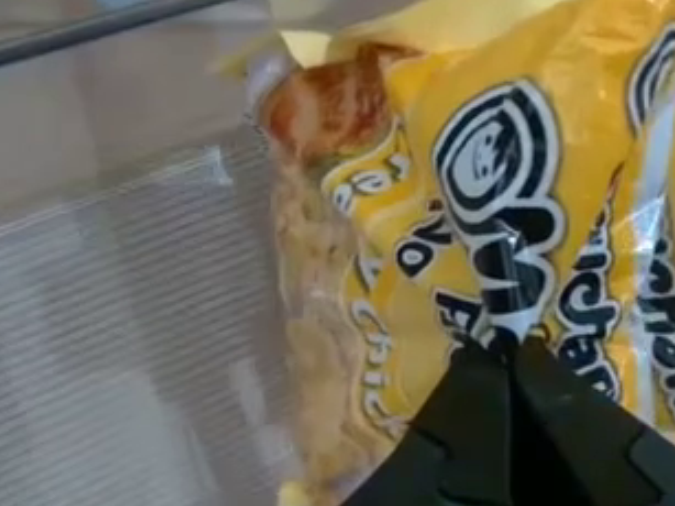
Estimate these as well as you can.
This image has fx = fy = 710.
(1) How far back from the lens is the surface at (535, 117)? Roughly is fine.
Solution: 104 mm
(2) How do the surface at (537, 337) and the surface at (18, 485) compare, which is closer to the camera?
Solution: the surface at (537, 337)
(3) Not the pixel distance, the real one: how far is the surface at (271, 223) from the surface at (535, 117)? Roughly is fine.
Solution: 137 mm
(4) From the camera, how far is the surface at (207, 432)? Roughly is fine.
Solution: 233 mm
